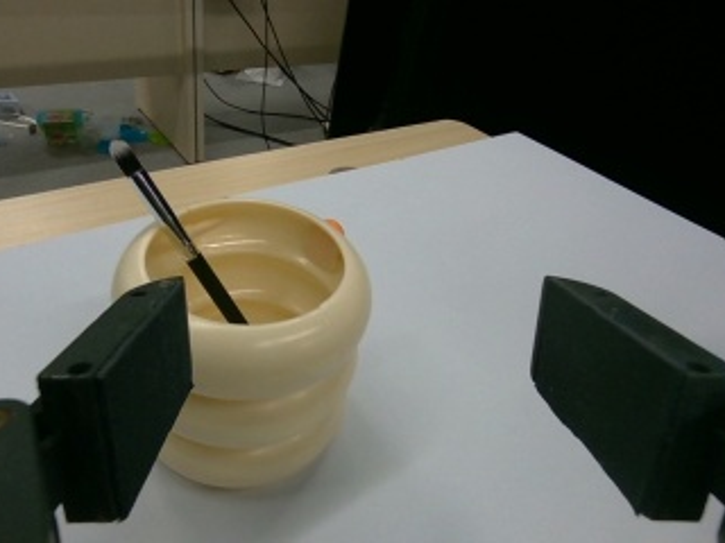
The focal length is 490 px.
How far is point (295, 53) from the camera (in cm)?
166.8
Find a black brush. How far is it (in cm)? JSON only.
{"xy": [218, 292], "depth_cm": 20.2}
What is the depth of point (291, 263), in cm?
23.5
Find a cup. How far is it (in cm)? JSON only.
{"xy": [261, 412], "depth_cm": 17.9}
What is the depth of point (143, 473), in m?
0.08
